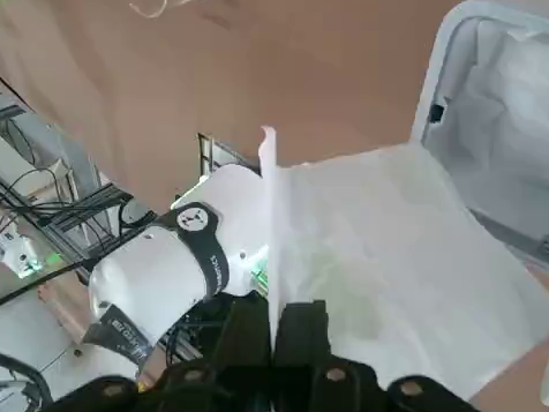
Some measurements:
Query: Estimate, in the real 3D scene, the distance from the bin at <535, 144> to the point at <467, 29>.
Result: 13 cm
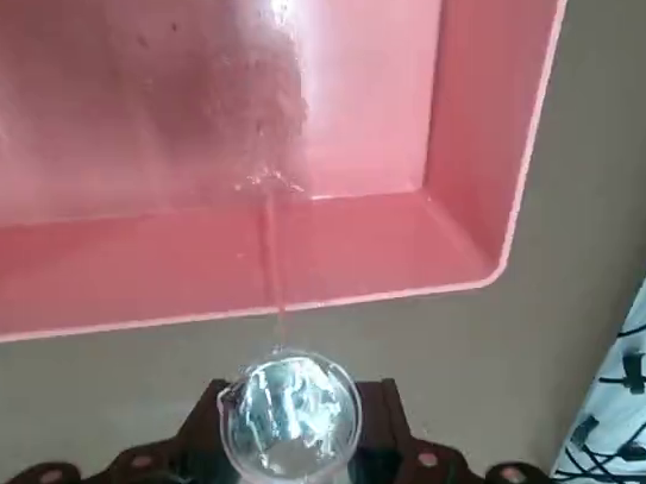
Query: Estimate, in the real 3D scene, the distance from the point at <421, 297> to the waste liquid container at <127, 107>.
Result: 26 cm
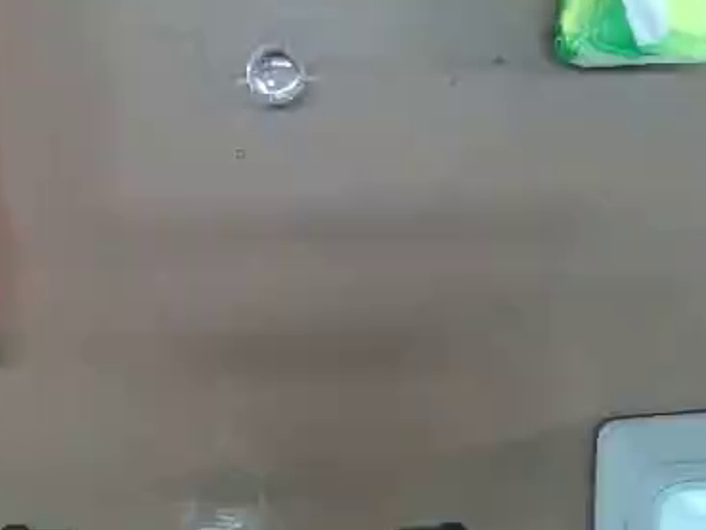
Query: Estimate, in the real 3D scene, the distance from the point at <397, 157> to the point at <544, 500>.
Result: 32 cm
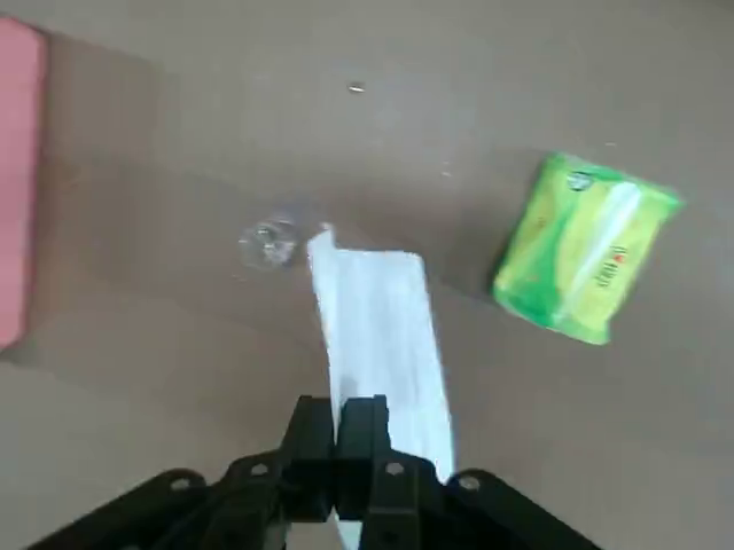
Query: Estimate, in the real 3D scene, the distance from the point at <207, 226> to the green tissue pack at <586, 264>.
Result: 33 cm
